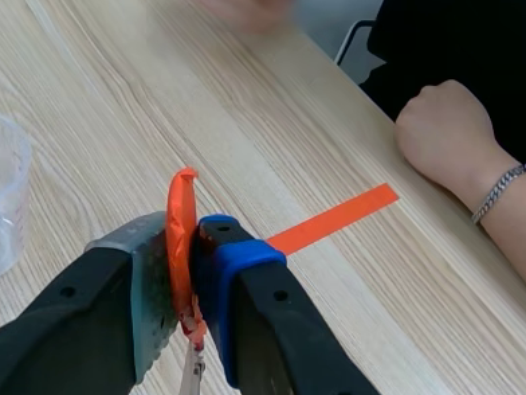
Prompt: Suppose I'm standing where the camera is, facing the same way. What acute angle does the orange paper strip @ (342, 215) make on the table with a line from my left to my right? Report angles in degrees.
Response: 34

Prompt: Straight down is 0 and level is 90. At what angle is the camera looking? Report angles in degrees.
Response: 39

